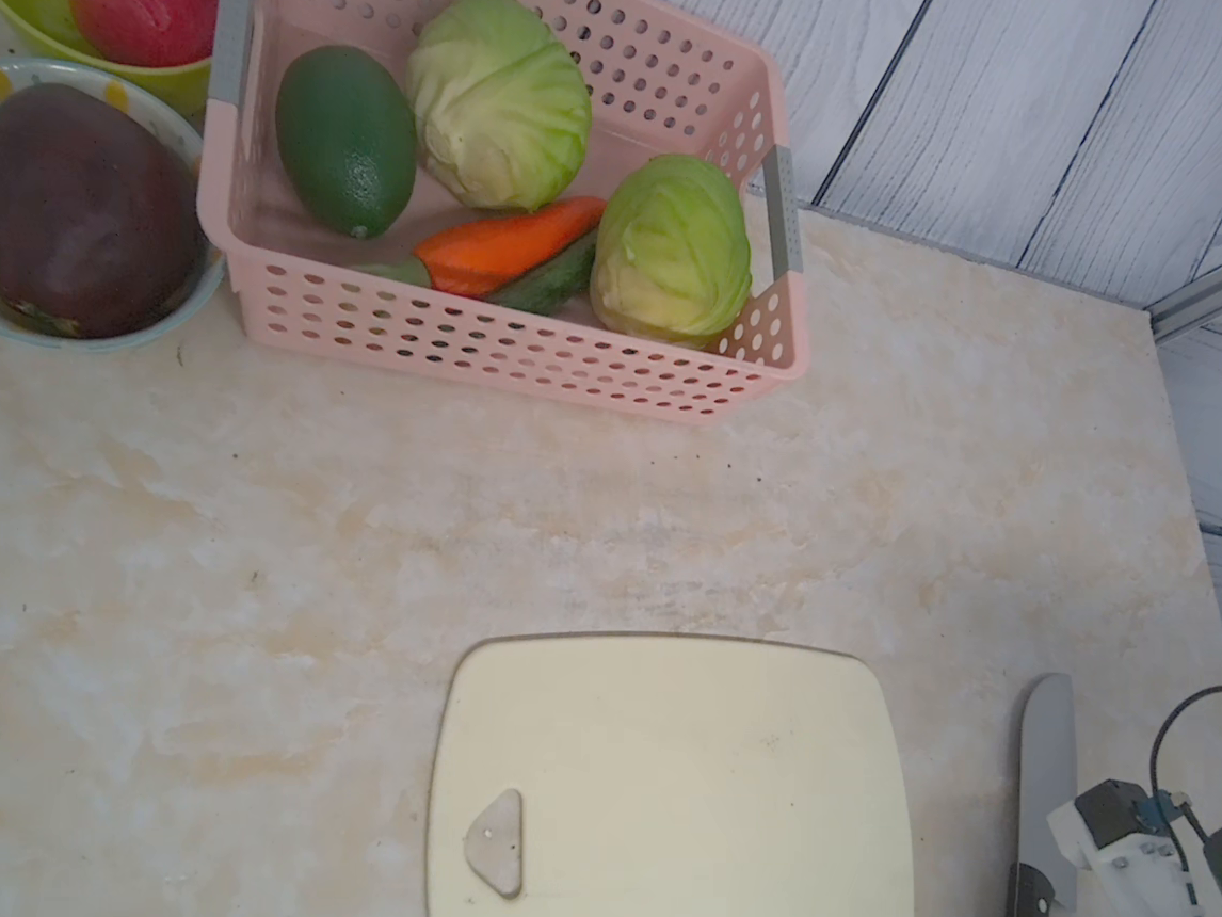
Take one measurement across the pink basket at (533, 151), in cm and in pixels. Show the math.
Real span ≈ 30.3 cm
Opposite edges: (211, 94), (793, 198)
Span in the image = √((793 - 211)² + (198 - 94)²) = 591 px
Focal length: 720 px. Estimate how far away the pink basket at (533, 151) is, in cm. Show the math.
Distance = focal length · real span / span in the image = 720 · 30.3 / 591 = 36.9 cm
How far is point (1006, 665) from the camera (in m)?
0.509
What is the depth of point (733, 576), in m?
0.434
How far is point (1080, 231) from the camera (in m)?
0.626
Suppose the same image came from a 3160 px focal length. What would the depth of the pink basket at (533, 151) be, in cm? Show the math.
Distance = focal length · real span / span in the image = 3160 · 30.3 / 591 = 162.0 cm
